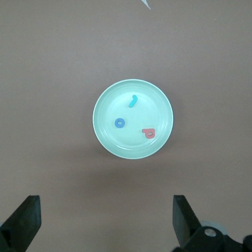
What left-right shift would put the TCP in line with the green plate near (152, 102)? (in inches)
Right: 3.4 inches
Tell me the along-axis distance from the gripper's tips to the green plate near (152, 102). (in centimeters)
40.4 centimeters
